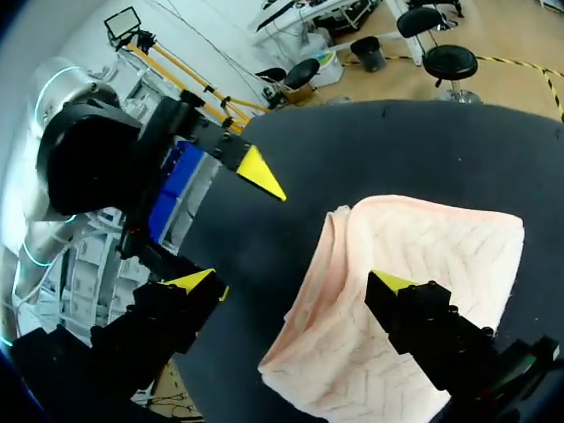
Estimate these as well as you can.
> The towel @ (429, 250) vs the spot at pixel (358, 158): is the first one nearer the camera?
Yep
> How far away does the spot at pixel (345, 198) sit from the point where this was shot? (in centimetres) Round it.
Roughly 26 cm from the viewpoint.
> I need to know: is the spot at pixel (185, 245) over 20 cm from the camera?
Yep
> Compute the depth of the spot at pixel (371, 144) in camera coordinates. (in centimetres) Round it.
The spot at pixel (371, 144) sits about 26 cm away.
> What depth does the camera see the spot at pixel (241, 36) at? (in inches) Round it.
It's 67 in away.
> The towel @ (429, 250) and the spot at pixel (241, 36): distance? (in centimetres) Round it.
Around 258 cm.
